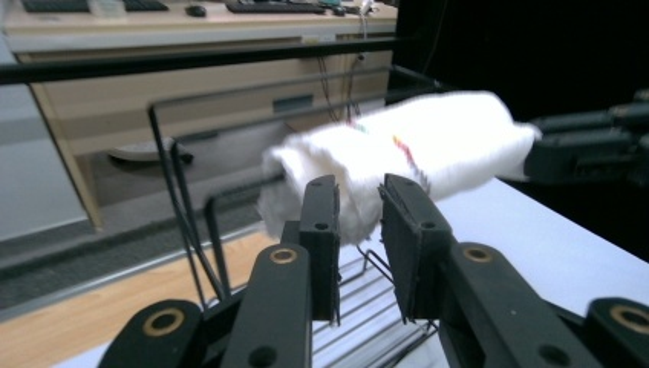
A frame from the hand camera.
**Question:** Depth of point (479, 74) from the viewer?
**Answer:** around 142.7 cm

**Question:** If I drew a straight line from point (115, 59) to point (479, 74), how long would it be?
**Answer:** around 134.4 cm

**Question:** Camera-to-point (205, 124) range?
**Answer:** around 138.1 cm

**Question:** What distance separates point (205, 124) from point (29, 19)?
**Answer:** around 60.2 cm

